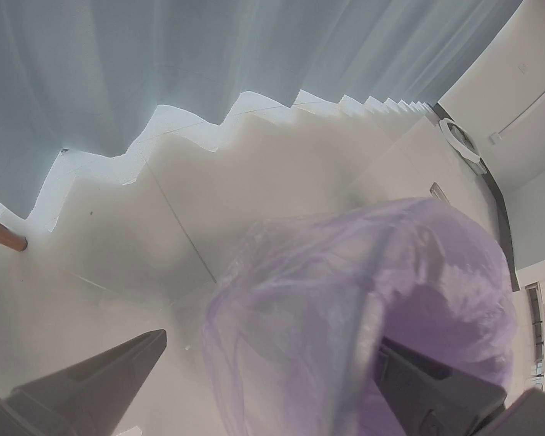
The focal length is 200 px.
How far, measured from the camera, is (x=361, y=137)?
2.057 feet

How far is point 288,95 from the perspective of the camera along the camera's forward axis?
0.478 meters

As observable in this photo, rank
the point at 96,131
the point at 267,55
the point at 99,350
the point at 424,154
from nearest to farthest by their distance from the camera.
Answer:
the point at 99,350, the point at 96,131, the point at 267,55, the point at 424,154

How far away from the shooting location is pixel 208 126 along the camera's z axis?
0.433 m

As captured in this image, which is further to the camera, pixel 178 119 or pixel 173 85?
pixel 178 119

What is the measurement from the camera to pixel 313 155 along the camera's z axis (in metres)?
0.500

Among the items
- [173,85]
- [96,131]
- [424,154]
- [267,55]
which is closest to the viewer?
[96,131]

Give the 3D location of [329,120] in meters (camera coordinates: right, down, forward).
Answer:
(0.188, -0.320, 0.613)

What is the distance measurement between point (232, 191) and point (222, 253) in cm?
12.7

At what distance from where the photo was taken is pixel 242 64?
1.007ft

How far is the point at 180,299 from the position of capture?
0.246 meters

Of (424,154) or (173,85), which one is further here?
(424,154)

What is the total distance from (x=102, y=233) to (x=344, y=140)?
0.644m

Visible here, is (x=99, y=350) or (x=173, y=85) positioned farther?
(x=173, y=85)

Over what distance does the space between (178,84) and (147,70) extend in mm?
77

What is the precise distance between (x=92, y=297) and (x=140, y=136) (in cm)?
31.8

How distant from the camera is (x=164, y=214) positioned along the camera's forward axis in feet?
0.981

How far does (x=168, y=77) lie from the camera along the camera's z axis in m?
0.303

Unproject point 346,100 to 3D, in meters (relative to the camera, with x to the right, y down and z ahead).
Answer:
(0.312, -0.486, 0.742)

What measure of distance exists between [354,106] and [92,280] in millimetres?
961

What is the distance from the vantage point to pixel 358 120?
0.683 m

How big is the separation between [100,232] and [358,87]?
87.3 centimetres

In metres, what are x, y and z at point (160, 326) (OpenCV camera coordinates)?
(-0.150, 0.146, 0.220)
